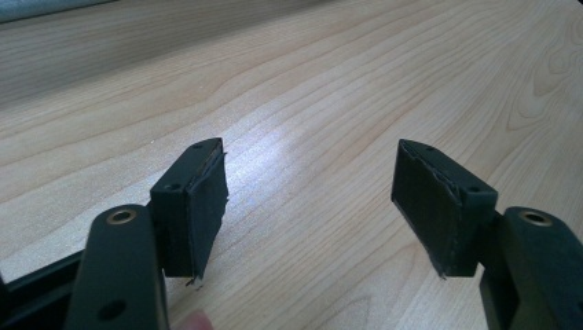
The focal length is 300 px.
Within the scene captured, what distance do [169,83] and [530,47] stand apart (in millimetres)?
347

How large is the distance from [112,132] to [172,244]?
8.1 centimetres

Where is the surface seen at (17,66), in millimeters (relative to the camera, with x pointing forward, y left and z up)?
(129, 119, 43)

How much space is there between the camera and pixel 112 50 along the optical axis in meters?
0.147

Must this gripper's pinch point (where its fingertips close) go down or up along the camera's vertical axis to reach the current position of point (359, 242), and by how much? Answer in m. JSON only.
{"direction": "down", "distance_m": 0.035}

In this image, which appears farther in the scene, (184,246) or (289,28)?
(289,28)

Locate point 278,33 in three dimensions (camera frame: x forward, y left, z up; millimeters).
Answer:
(190, 8, 84)

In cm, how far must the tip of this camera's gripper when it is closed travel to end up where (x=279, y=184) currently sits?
3.6

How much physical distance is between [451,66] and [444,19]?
2.46 inches

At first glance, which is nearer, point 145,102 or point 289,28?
point 145,102

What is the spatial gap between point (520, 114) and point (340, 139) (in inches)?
6.87

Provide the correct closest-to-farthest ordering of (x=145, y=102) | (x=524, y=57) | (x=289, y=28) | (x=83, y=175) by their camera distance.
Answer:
(x=83, y=175) → (x=145, y=102) → (x=289, y=28) → (x=524, y=57)

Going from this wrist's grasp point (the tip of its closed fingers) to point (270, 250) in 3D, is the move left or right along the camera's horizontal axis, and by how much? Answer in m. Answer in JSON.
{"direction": "left", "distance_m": 0.019}

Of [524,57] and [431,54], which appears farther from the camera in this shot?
[524,57]

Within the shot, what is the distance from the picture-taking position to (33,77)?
12.9 centimetres

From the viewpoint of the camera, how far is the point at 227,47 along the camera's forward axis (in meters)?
0.171

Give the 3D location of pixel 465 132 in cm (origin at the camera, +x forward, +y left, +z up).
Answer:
(20.6, -12.1, 2.3)

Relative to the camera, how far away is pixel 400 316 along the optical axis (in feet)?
0.436

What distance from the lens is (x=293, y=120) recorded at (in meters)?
0.163

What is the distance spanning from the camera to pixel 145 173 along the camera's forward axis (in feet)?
0.412

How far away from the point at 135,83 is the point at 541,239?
0.160 m

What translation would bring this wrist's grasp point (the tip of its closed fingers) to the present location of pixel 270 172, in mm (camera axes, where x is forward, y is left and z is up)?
(33, 20, -2)

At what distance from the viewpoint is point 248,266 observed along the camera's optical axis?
12.2cm

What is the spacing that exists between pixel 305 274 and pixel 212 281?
0.039m

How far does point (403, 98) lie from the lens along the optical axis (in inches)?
7.93

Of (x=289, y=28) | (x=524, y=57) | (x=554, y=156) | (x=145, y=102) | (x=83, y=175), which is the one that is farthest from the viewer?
(x=524, y=57)

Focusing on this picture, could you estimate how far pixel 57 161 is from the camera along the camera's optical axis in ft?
0.384
